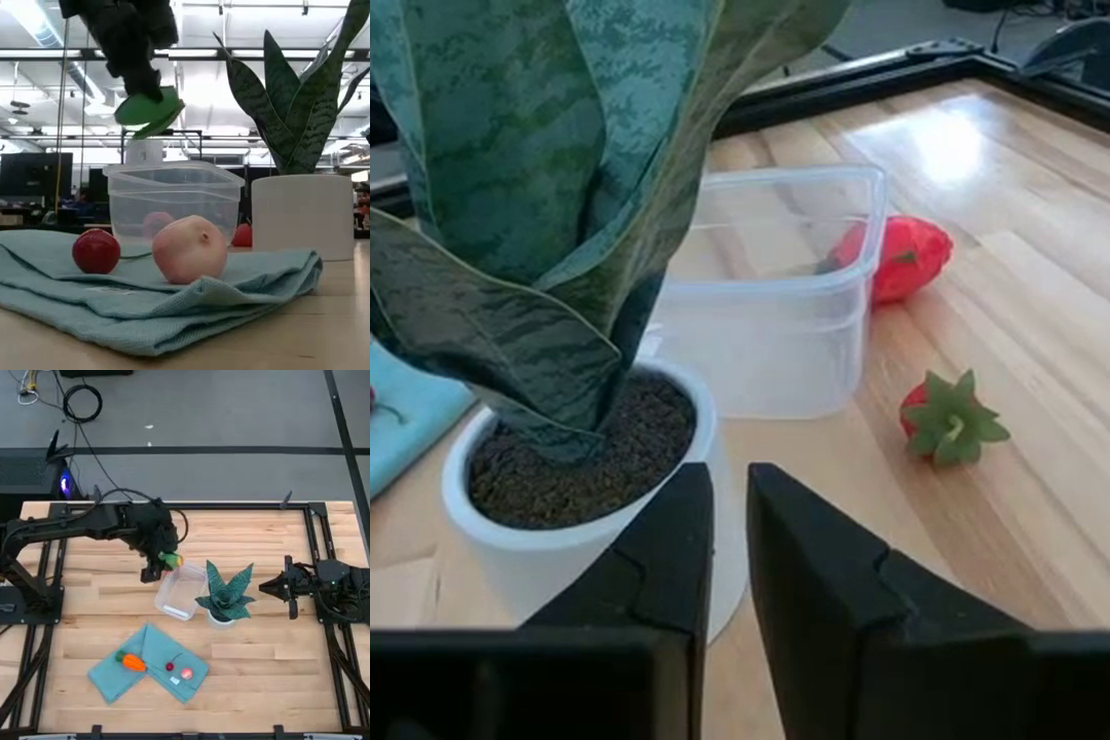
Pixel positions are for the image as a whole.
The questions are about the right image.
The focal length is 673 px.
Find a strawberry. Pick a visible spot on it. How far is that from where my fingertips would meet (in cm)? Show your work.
Where the fingertips would meet: pixel (738, 487), depth ≈ 10.9 cm
Strawberry: pixel (958, 418), depth ≈ 26.9 cm
Ahead = object depth - fingertip depth = 26.9 - 10.9 = 16.0 cm
Right of the fingertips ≈ 10.5 cm
Down from the fingertips ≈ -0.1 cm
Total distance = √(ahead² + right² + down²) = √(16.0² + 10.5² + (-0.1)²) = 19.1 cm
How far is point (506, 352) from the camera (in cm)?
17.1
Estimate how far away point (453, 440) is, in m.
0.371
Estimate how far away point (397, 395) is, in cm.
40.0
